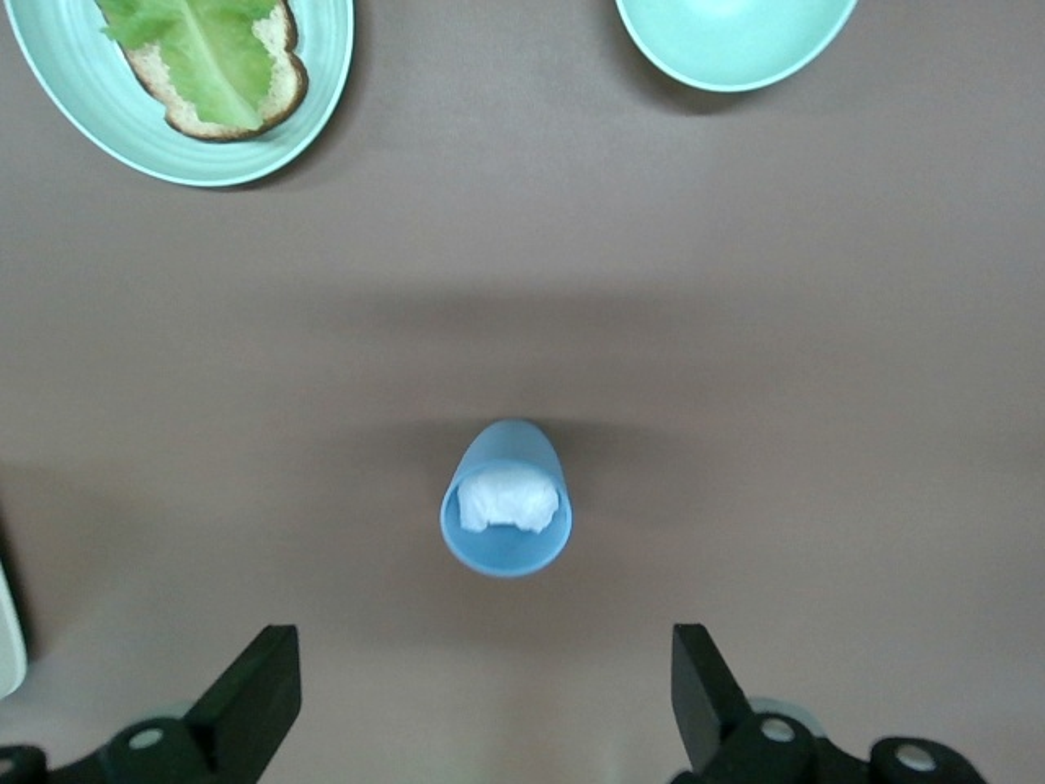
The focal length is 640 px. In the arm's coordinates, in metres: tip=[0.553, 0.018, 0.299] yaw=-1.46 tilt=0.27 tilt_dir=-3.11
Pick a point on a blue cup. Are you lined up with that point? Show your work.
Blue cup: pixel (502, 551)
Where the gripper would land: (520, 337)
Gap right in the picture: about -0.013 m
Gap up in the picture: about -0.122 m
Picture right, in the arm's axes = (cos(yaw), sin(yaw)) = (cos(-1.46), sin(-1.46)) = (0.111, -0.994)
Picture up, in the arm's axes = (-sin(yaw), cos(yaw)) = (0.994, 0.111)
Move = gap right * picture right + gap up * picture up = -0.013 * (0.111, -0.994) + (-0.122) * (0.994, 0.111) = (-0.123, -0.001) m
Target = tip + move = (0.553, 0.018) + (-0.123, -0.001) = (0.430, 0.017) m
Length of the move = sqrt((-0.123)^2 + (-0.001)^2) = 0.123 m
Lined up (within 0.02 m)? 0.123 >= 0.02, so no
